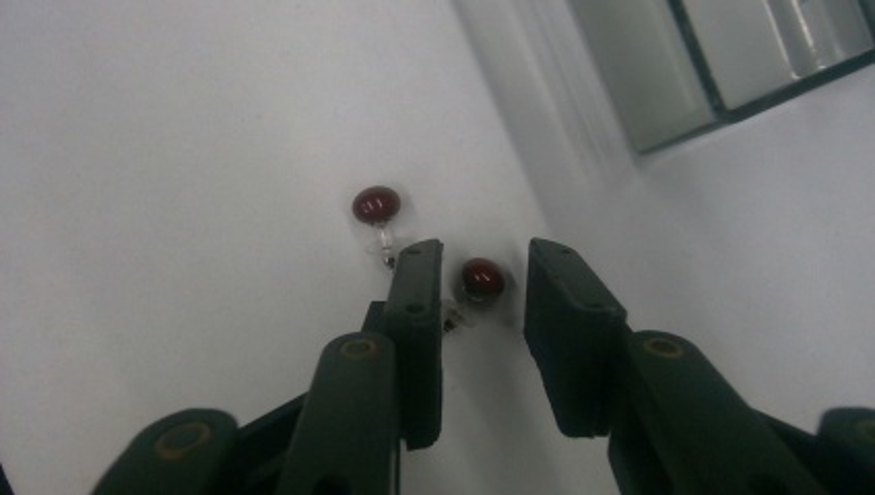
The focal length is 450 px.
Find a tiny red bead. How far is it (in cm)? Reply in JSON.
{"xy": [378, 201], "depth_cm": 10.4}
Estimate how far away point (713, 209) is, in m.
0.11
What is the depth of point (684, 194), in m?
0.11
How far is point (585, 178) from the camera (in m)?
0.11
